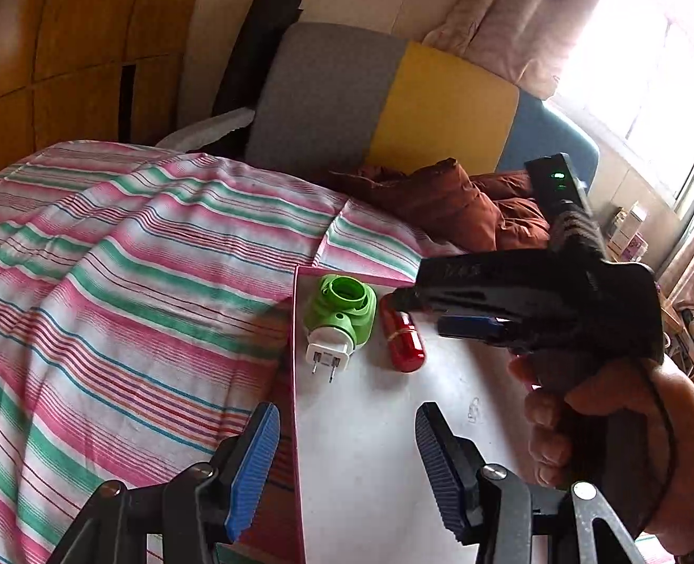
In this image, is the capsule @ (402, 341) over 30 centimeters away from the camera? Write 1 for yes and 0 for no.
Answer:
0
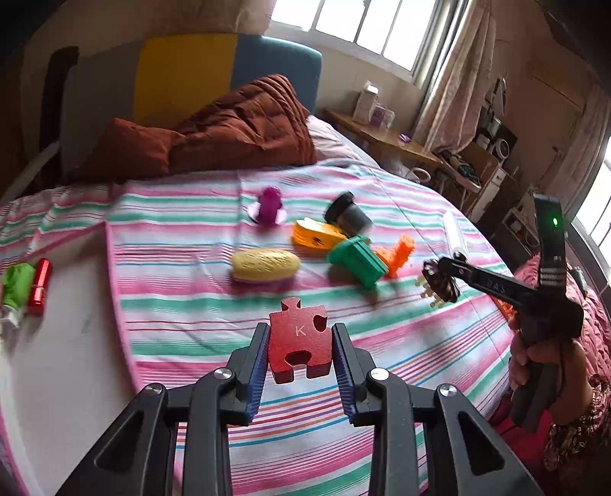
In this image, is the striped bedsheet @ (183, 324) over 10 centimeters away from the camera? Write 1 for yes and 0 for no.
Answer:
1
